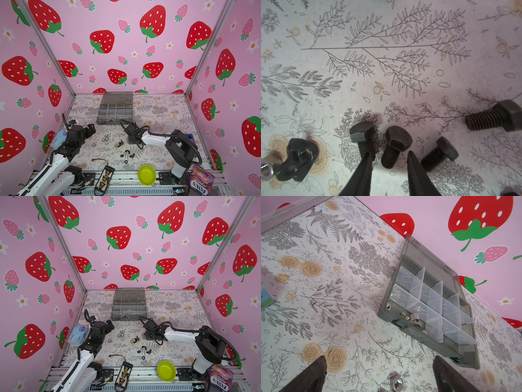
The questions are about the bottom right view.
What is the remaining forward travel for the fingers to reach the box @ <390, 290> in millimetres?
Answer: 173
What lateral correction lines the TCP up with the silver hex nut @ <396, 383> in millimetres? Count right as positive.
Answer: 34
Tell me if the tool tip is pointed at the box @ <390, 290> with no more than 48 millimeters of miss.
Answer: Yes.
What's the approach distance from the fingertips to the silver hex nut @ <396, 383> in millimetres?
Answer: 67
